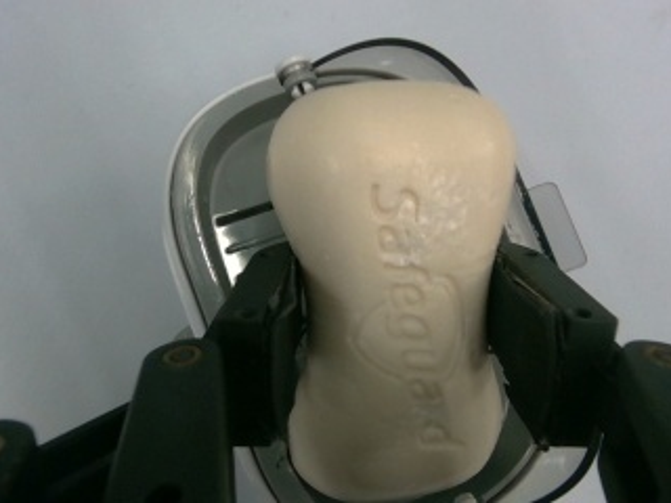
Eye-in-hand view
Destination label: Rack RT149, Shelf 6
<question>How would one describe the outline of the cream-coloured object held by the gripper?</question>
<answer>It is a rounded bar that narrows at the middle, resembling an hourglass.</answer>
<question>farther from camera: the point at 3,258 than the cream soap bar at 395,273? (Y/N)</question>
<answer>Y</answer>
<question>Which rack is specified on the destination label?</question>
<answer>Rack RT149</answer>
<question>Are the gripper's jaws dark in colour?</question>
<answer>Yes, the gripper's jaws are dark in colour.</answer>
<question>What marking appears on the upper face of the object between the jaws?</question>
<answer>The word "Safeguard" is impressed into its surface.</answer>
